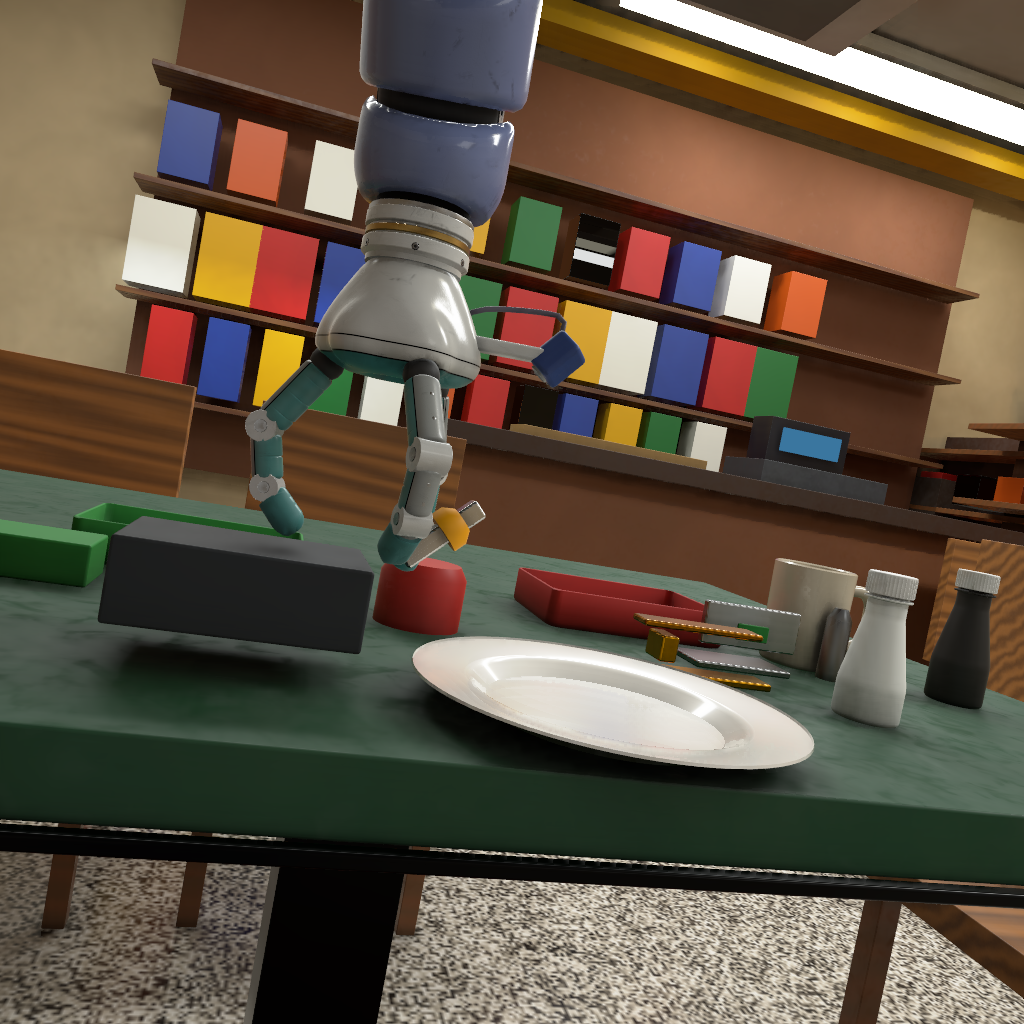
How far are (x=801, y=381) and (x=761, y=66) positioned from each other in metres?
1.699

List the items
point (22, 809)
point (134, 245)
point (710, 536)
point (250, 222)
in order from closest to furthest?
point (22, 809)
point (710, 536)
point (134, 245)
point (250, 222)

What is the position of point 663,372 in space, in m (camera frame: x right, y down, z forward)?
(0.796, -0.733, 4.566)

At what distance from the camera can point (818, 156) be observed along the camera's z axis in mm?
4965

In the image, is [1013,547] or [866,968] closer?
[866,968]

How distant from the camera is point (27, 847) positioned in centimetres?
33.8

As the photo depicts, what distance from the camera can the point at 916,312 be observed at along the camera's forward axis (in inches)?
205.67

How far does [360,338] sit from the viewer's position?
0.443 metres

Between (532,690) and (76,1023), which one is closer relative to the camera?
(532,690)

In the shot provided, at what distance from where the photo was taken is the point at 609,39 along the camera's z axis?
432.5cm

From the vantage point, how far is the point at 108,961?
1.392 metres

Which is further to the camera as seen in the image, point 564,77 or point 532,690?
point 564,77

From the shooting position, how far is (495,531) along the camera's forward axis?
10.258 feet

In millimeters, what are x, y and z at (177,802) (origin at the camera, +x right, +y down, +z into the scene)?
(-139, 121, 361)

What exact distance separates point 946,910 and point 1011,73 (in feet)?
14.959

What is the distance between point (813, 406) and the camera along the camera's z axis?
16.767ft

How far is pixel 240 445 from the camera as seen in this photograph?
4329mm

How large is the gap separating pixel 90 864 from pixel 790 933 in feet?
4.810

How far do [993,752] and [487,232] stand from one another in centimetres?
399.0

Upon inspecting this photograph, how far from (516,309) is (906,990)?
186.0 cm

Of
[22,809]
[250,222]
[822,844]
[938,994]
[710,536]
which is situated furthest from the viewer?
[250,222]

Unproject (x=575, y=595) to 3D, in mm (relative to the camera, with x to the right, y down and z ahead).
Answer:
(57, 76, 786)

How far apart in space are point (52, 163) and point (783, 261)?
3843mm
